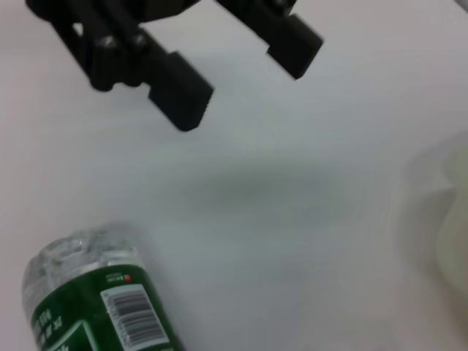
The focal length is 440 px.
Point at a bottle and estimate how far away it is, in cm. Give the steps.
Position in the image: (91, 300)
Edge pixels: (23, 289), (154, 289)
Size in pixels = 154 - 23 = 131 px
True size ≈ 6.1 cm
Depth = focal length × true size / size in pixels = 440 × 6.1 / 131 = 20.5 cm
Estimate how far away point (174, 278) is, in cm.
26.3
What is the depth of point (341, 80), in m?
0.392
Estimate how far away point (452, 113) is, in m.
0.368
